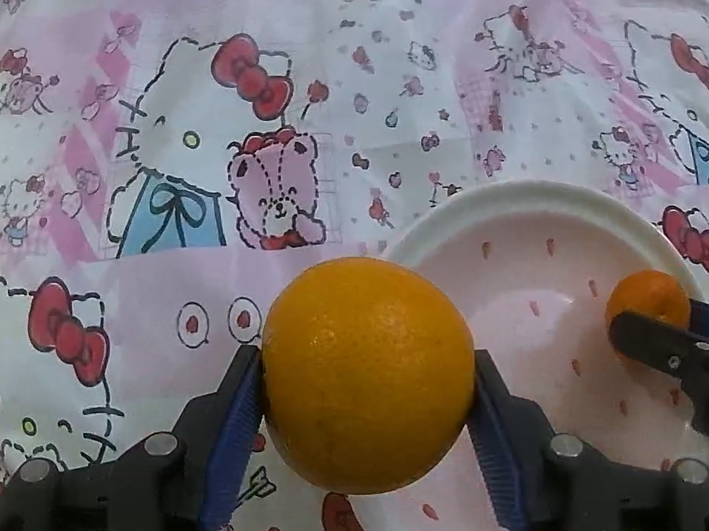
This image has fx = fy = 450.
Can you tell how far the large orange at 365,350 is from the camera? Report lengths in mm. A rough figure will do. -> approximately 91 mm
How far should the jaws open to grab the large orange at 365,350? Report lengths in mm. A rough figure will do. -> approximately 48 mm
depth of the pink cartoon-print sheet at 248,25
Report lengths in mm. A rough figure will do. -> approximately 235 mm
